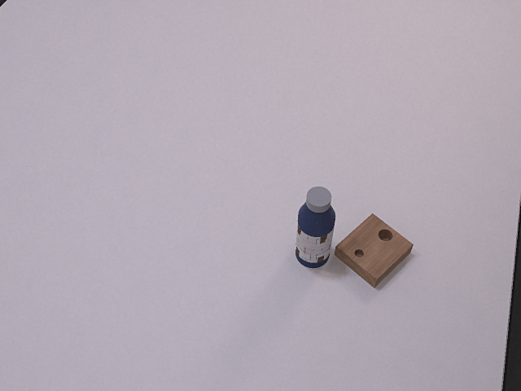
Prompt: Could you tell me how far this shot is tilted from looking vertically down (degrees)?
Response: ~36 deg

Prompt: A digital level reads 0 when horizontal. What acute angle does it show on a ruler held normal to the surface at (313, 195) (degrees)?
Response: ~90 deg

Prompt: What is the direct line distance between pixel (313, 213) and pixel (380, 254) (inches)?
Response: ~5 inches

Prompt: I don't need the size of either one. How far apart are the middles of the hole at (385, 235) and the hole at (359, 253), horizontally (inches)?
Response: ~2 inches

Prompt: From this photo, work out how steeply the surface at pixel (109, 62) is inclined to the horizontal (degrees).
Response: ~0 deg

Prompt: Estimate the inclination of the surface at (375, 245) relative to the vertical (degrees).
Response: ~90 deg

